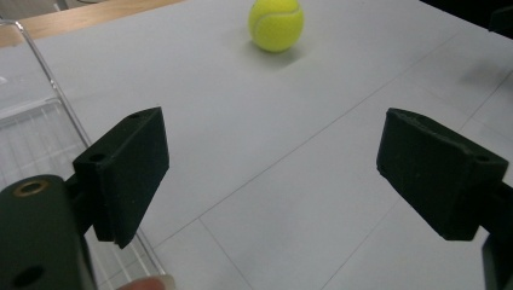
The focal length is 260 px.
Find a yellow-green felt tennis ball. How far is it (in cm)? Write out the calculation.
Pixel: (276, 24)
Edges: (248, 26), (303, 26)
Size in the image = 303 − 248 = 55 px
Real size ≈ 6.3 cm
Depth = focal length × real size / size in the image = 260 × 6.3 / 55 = 29.8 cm
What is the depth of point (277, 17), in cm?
28.7
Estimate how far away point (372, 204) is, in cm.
21.3
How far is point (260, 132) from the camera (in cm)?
24.7
